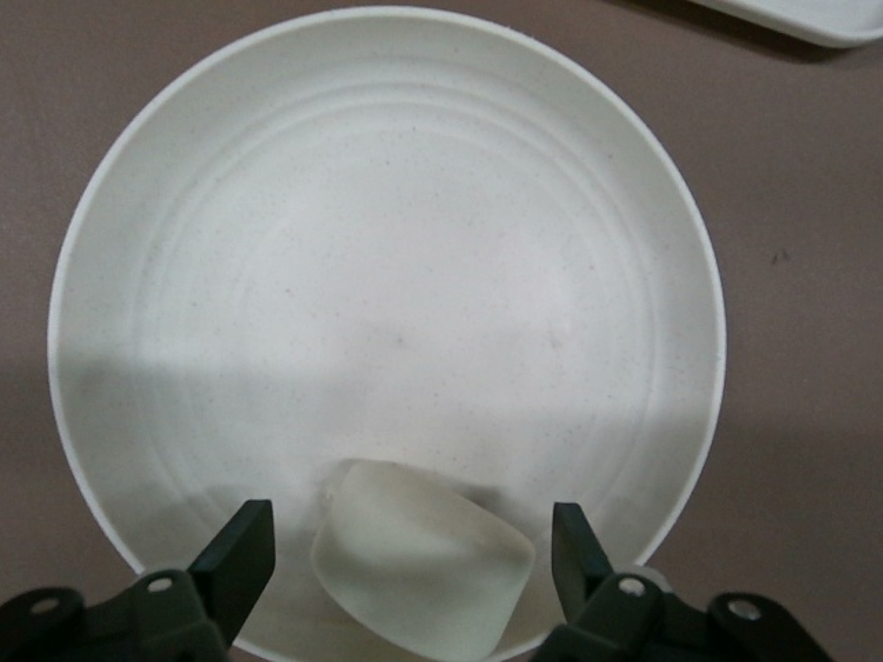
### Checking: how far is the bun at (422, 556) from my camera right now?
[A] 0.143 m
[B] 0.245 m
A

### Give the lateral move that would center the gripper on the bun at (422, 556). [metres]
right: 0.004 m

